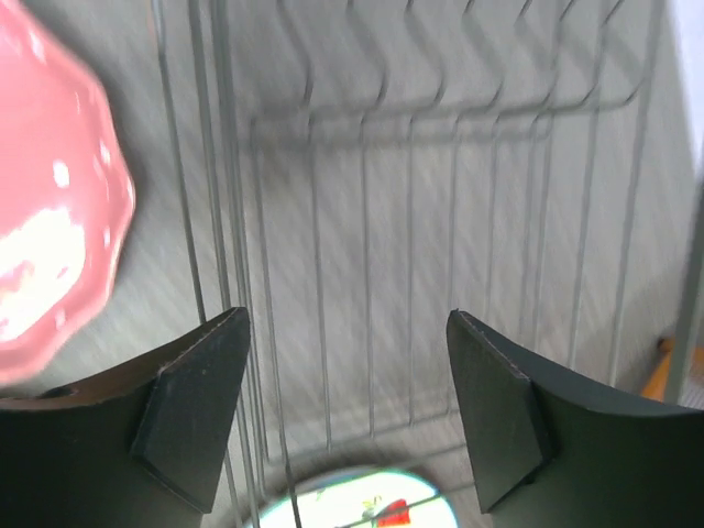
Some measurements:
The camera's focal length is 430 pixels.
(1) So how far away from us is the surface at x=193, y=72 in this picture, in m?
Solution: Depth: 0.222 metres.
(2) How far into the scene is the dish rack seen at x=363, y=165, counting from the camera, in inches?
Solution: Somewhere near 10.5 inches.
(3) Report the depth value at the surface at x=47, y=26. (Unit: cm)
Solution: About 19.7 centimetres from the camera.
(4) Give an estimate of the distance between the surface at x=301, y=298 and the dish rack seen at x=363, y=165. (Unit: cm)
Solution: About 9.2 centimetres apart.
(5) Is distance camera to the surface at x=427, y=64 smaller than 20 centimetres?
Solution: No.
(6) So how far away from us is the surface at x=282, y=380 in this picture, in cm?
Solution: 28.3 centimetres.
